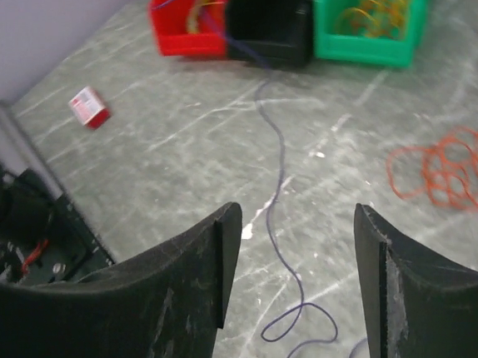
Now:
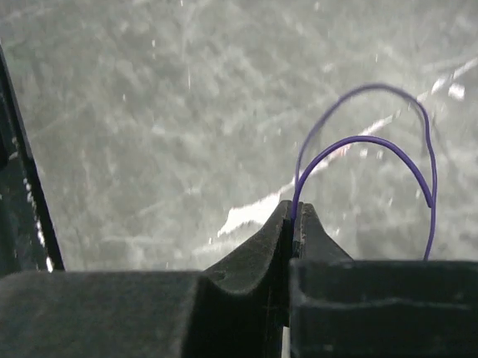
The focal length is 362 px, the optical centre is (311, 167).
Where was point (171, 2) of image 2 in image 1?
[171, 145]
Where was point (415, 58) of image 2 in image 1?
[299, 144]
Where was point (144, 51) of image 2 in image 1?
[162, 173]
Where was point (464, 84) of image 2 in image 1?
[322, 151]
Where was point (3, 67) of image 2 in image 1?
[72, 204]
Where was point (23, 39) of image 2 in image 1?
[83, 185]
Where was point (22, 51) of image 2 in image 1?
[84, 191]
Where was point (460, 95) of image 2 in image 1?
[322, 156]
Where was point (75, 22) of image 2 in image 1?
[115, 168]
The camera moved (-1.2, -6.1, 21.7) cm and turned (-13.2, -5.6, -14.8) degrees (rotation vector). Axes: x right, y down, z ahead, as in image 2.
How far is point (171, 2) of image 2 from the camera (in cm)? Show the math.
In image 1: (171, 145)
Lens distortion: small
Corrected for the turn = (171, 145) rotated by (13.2, 5.6, 14.8) degrees = (225, 30)
Parallax in x = 225 - 171 = 54 px
Pixels from centre = 225 - 311 = -86 px
Depth = (focal length × move right - pixels from centre × move ahead) / parallax = (362 × (-1.2) - (-86) × 21.7) / 54 = (-434.4 - (-1866.2)) / 54 = 1431.8 / 54 = 26.5 cm
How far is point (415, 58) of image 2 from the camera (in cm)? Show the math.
In image 1: (299, 144)
Lens distortion: small
Corrected for the turn = (299, 144) rotated by (13.2, 5.6, 14.8) degrees = (352, 60)
Parallax in x = 352 - 415 = -63 px
Pixels from centre = 352 - 311 = 41 px
Depth = (focal length × move right - pixels from centre × move ahead) / parallax = (362 × (-1.2) - 41 × 21.7) / (-63) = (-434.4 - 889.7) / (-63) = -1324.1 / (-63) = 21.0 cm
